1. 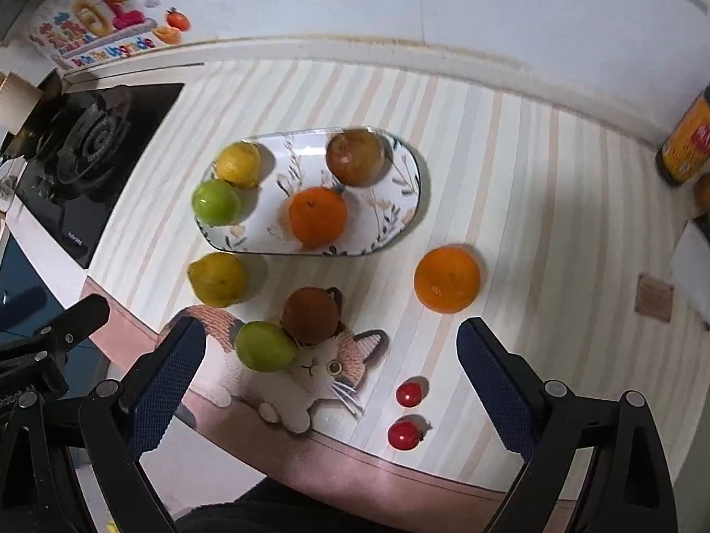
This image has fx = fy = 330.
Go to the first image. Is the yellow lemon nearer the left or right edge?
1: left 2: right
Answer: 1: left
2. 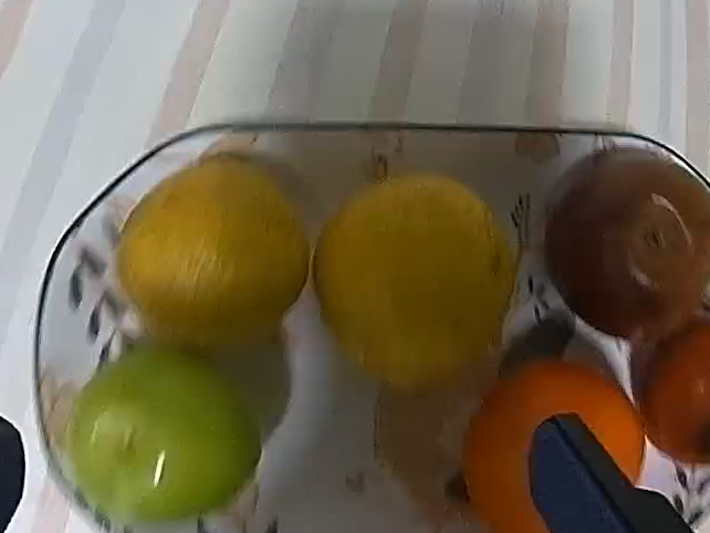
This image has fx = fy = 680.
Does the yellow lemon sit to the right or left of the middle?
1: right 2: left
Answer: 2: left
